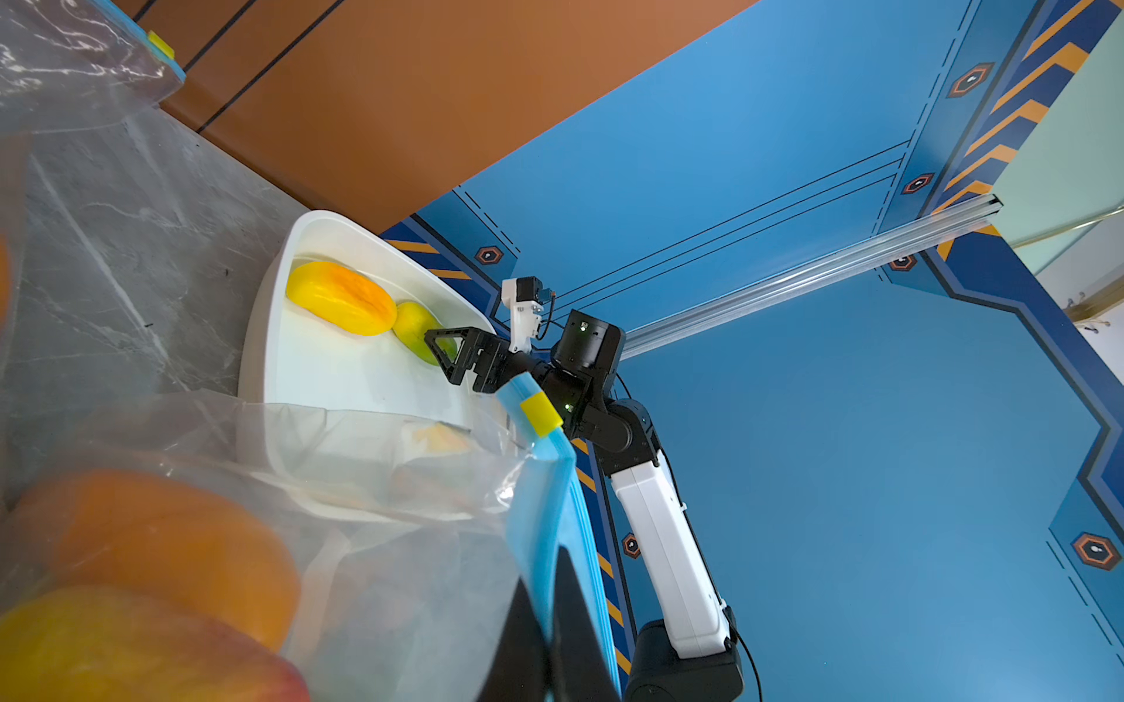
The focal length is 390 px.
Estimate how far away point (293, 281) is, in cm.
39.1
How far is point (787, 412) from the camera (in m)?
0.80
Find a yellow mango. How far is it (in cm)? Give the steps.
Position in the image: (345, 298)
Endpoints: (330, 322), (356, 272)
Size in the image = √((356 - 330)² + (322 - 272)²) = 56 px
Real size ≈ 6.0 cm
Depth = focal length × real size / size in the image = 390 × 6.0 / 56 = 41.8 cm
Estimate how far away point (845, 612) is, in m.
0.67
